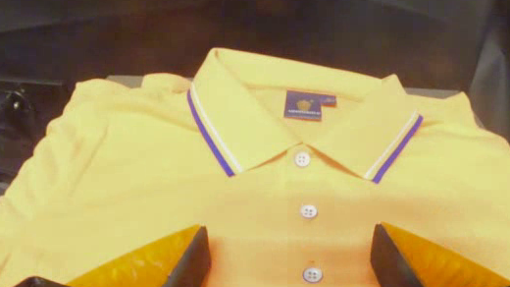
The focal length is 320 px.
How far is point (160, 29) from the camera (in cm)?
56.3
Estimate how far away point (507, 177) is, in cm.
16.2
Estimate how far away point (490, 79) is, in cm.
53.1
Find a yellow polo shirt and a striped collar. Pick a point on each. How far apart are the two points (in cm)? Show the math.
Yellow polo shirt: pixel (176, 153), depth ≈ 18.4 cm
Striped collar: pixel (245, 134), depth ≈ 18.1 cm
Offset in the image plane ≈ 4.8 cm
Depth offset = 18.4 - 18.1 = 0.3 cm
Distance = √(offset in the image plane² + depth offset²) = √(4.8² + 0.3²) = 4.8 cm
